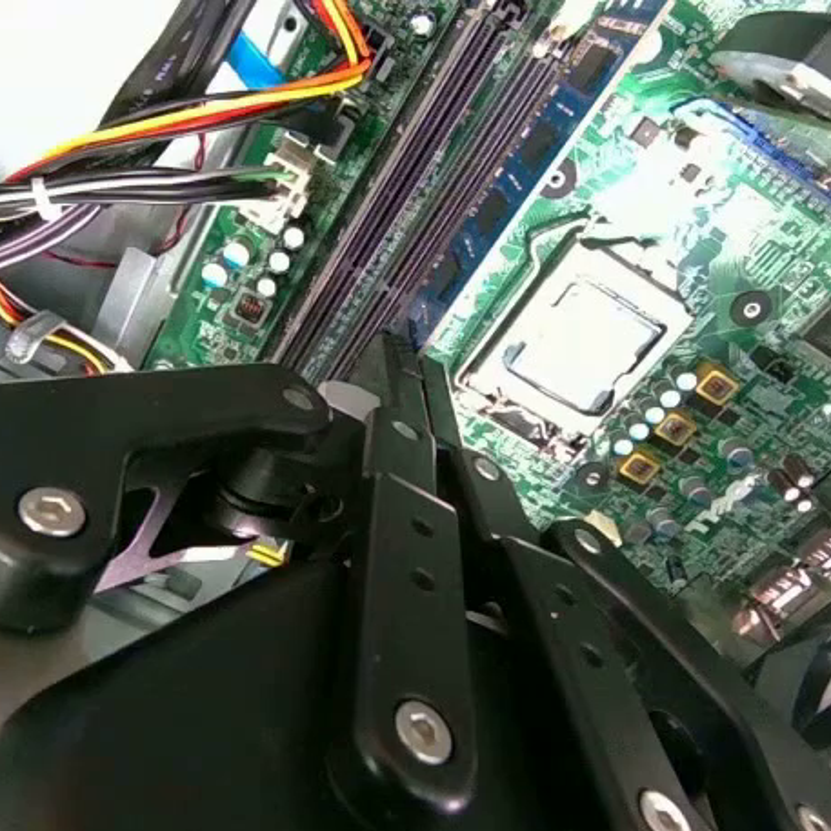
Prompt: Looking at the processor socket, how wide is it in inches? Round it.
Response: Around 2 inches, I'd say.

